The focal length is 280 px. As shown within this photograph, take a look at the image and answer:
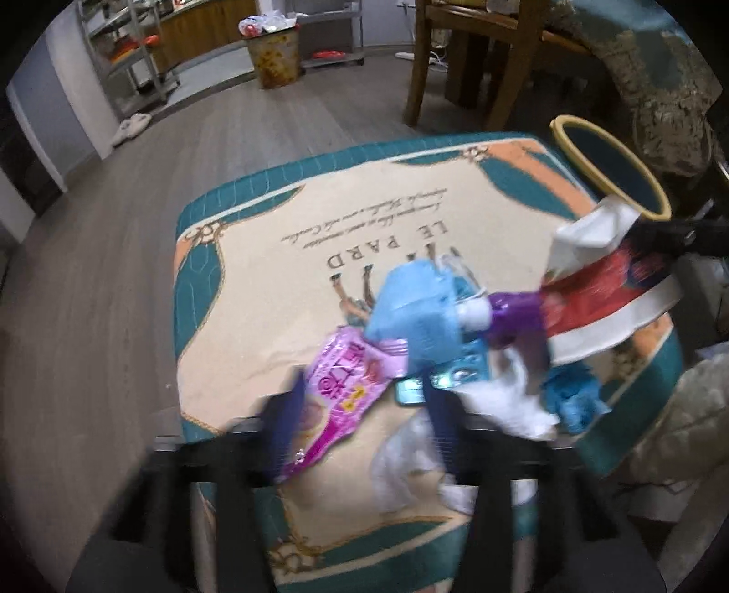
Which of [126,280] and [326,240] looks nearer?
[326,240]

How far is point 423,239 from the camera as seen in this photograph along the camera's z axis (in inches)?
9.38

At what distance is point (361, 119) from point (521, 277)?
0.774 meters

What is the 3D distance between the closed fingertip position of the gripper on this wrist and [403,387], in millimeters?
57

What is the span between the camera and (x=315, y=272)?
223mm

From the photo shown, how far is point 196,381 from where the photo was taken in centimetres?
18.1

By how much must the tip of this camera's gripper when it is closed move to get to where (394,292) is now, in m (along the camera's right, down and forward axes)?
(0.019, -0.040, 0.052)

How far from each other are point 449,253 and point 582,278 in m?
0.125

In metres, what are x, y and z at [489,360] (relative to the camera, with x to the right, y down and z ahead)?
(0.091, 0.043, 0.188)

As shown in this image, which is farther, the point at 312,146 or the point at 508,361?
the point at 312,146

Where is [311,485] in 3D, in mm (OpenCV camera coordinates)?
(-35, 119, 151)

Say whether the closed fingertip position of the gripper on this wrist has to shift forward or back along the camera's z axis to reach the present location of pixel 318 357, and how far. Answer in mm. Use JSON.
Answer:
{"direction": "forward", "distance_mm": 40}

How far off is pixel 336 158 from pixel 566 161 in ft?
1.070

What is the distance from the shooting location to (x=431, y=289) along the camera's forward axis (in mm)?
174

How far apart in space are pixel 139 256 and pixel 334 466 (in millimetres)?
717

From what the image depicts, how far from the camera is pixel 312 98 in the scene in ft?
2.794

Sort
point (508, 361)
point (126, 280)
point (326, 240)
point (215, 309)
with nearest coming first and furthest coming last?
point (508, 361), point (215, 309), point (326, 240), point (126, 280)

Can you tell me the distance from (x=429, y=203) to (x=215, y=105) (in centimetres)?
132.4

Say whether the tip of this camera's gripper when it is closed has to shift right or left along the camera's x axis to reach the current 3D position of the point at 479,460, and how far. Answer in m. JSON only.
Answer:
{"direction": "right", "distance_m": 0.031}

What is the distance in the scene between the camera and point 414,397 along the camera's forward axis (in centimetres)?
17.4

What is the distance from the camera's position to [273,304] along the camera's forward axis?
8.29 inches

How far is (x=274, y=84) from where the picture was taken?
0.928 metres

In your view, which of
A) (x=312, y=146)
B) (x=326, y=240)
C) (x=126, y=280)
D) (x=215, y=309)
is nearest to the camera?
(x=215, y=309)

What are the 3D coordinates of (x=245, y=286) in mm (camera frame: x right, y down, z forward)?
(-99, -12, 218)

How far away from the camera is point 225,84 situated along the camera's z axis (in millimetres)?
1101

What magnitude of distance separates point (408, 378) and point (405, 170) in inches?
8.46
